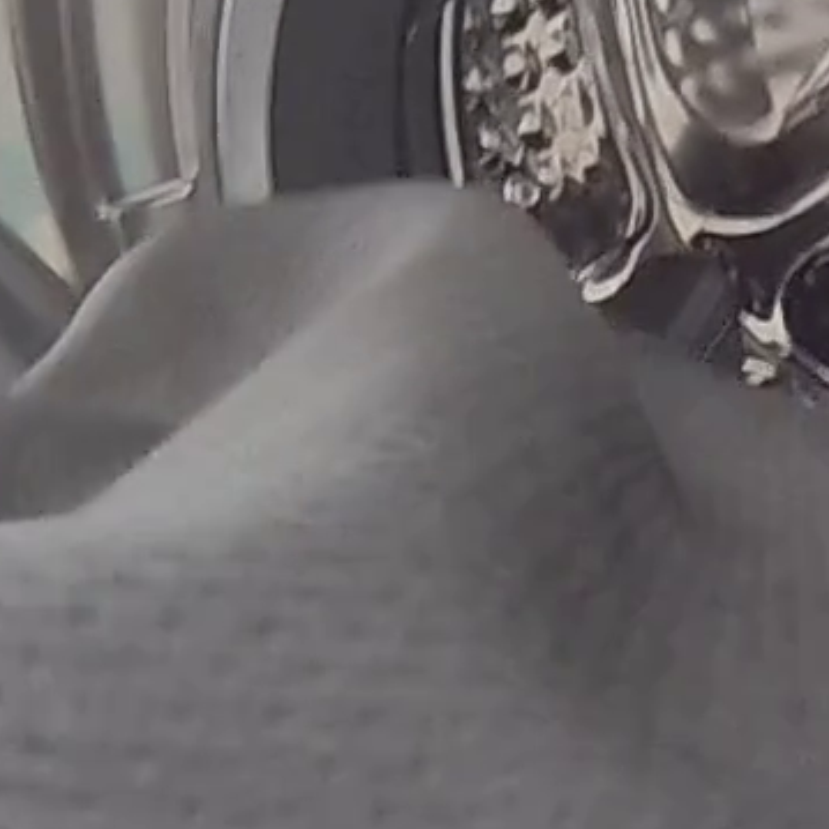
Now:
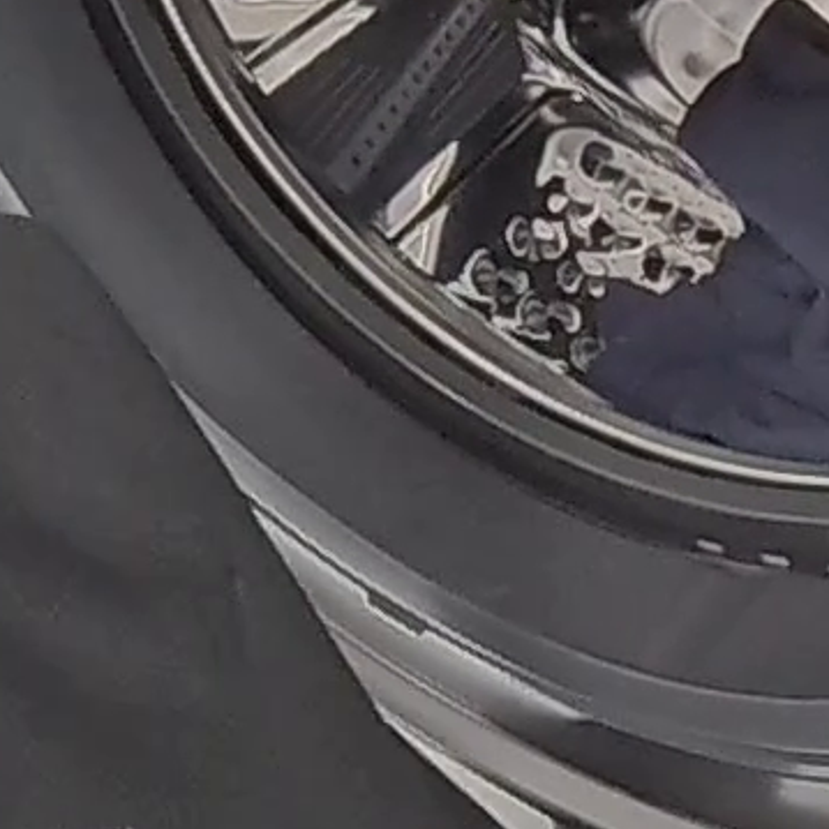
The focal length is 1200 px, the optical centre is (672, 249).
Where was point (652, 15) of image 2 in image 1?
out of view
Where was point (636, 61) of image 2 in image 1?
out of view
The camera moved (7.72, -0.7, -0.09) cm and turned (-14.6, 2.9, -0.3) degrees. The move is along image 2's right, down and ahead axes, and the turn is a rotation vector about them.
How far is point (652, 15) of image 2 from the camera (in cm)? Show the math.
Same point in image 1: out of view, so can't triangulate
Depth ≈ 54.3 cm
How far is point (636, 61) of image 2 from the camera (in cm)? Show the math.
Same point in image 1: out of view, so can't triangulate
Depth ≈ 56.5 cm
